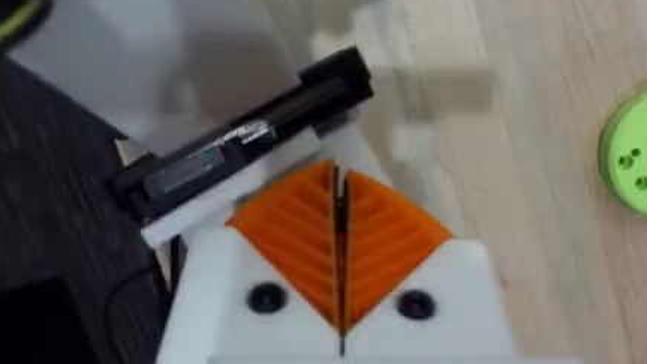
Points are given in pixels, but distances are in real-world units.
Distance (pixel (334, 69), pixel (300, 222)): 5.8 cm
pixel (517, 138) camera range: 37.9 cm
pixel (435, 153) ↔ pixel (126, 349) distance: 125.0 cm
farther object (pixel (126, 349) | pixel (435, 153)): pixel (126, 349)
pixel (210, 41) depth from viewpoint: 14.0 cm
